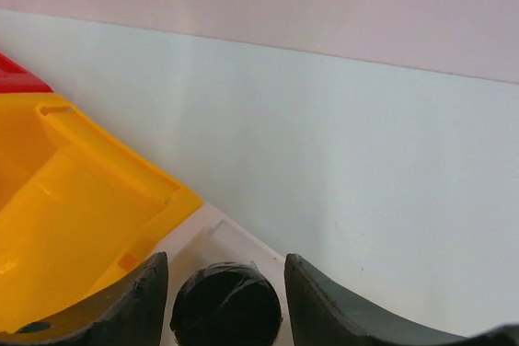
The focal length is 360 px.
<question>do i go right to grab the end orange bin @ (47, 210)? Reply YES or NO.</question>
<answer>NO</answer>
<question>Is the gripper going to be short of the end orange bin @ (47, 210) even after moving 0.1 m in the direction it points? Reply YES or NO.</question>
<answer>NO</answer>
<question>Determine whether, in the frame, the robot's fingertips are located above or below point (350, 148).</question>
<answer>below</answer>
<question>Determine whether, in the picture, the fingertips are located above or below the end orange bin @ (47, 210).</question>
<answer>below</answer>
